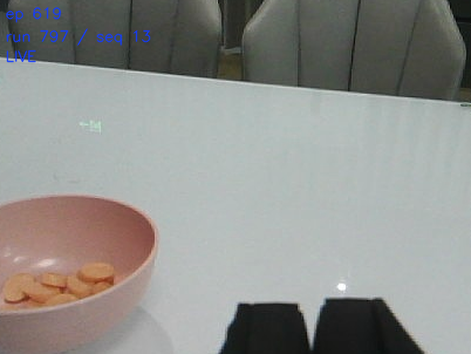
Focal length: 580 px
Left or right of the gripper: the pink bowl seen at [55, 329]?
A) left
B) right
A)
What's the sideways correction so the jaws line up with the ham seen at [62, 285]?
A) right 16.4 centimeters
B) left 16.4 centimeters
B)
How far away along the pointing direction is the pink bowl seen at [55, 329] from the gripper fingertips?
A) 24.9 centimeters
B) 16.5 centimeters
B)
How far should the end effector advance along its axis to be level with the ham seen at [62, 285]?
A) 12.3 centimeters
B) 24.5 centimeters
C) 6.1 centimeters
B)
